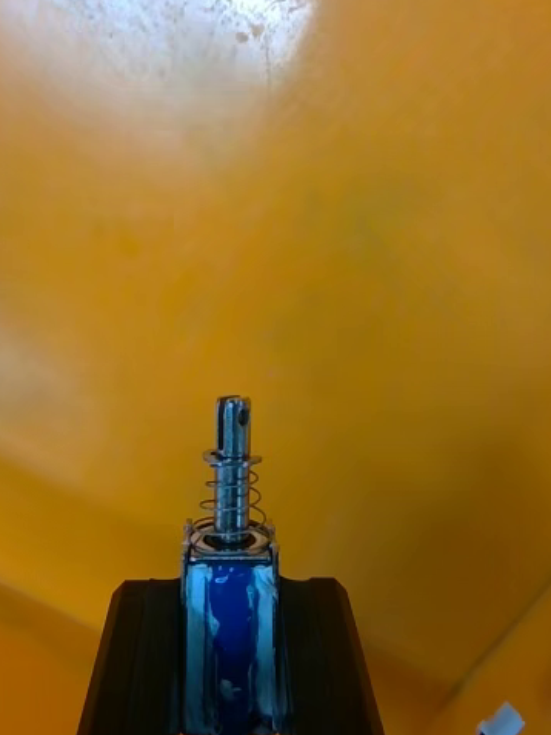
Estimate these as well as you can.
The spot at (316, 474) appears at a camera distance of 21.2 cm.
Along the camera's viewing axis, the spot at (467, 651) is 23.6 cm out.
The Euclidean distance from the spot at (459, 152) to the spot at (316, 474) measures 11.3 cm.
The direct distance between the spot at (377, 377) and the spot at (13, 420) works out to 12.6 cm.
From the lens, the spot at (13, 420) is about 20.7 cm away.
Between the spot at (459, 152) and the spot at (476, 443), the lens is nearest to the spot at (459, 152).
